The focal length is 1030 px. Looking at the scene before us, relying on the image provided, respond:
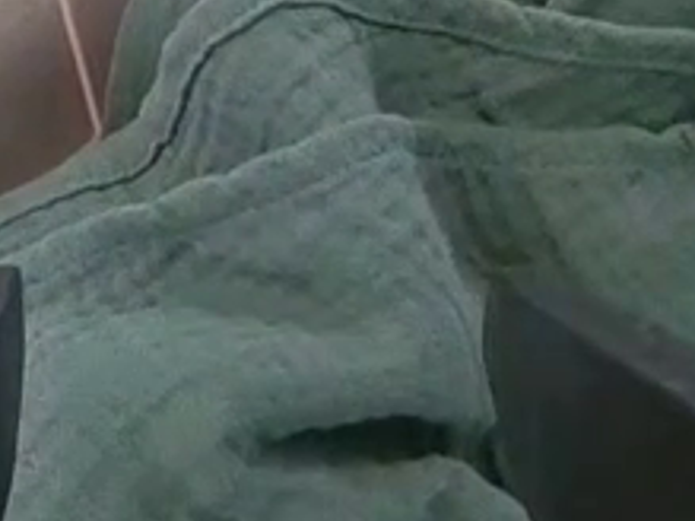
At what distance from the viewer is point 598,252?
0.642ft

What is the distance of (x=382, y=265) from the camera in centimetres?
18.7

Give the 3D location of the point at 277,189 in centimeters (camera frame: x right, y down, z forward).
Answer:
(-1.3, -1.3, 18.7)

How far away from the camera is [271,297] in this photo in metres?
0.188

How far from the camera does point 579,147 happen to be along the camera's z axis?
0.639ft

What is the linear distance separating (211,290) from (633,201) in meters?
0.076

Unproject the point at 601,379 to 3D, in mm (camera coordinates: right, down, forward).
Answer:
(20, 9, 89)

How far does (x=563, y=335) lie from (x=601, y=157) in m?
0.106

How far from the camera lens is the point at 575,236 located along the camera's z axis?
196 millimetres

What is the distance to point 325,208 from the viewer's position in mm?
187

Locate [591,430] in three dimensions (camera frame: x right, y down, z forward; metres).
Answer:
(0.019, 0.014, 0.092)

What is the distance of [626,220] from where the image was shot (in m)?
0.194

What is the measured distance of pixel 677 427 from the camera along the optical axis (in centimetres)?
8.0

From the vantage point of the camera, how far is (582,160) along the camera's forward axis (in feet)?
0.640
